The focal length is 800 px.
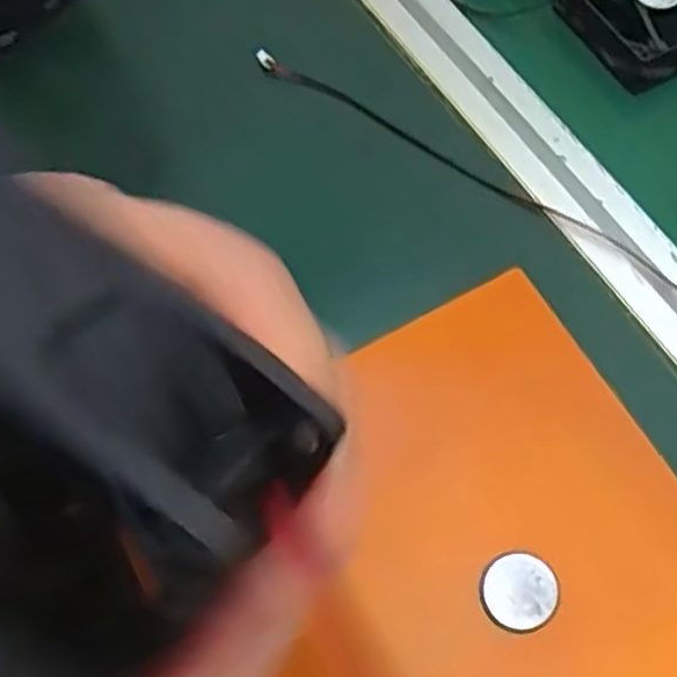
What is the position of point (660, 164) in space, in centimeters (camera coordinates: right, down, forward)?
(22.7, -12.3, 54.4)

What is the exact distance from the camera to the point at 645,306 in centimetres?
37.0

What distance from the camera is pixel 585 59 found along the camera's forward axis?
1.590ft

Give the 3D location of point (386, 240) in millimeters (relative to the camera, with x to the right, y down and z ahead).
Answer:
(40, -75, 628)

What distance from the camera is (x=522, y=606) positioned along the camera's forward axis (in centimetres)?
29.1

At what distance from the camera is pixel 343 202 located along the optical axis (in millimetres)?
602

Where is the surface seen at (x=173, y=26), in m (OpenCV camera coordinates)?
(-0.107, -0.210, 0.573)

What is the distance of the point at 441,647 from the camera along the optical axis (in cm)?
28.7

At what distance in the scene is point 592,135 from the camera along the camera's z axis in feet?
1.780

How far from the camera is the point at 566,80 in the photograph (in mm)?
508

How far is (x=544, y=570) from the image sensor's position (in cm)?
29.5

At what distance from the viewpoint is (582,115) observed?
0.531 meters
